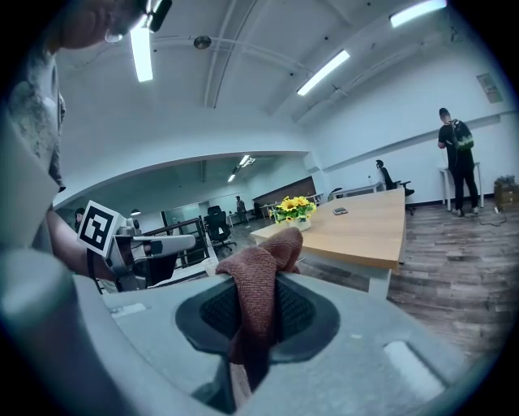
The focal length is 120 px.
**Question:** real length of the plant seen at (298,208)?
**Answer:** I'd say 20.6 cm.

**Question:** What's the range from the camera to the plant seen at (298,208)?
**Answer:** It's 55.2 cm away.

